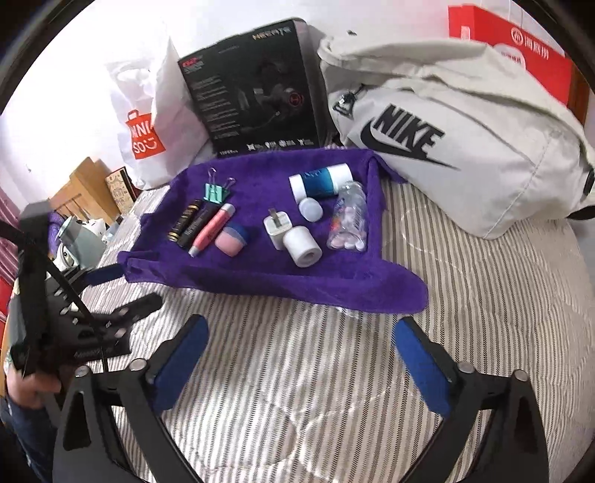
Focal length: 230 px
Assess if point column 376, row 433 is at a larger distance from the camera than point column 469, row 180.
No
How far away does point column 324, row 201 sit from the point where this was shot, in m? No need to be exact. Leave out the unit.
0.29
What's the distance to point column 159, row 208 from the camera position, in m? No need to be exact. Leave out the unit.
0.32
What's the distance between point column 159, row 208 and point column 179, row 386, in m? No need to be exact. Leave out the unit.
0.33
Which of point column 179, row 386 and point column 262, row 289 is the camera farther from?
point column 262, row 289
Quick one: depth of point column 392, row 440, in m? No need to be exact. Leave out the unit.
0.13
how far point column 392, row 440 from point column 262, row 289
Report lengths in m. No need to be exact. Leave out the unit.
0.18
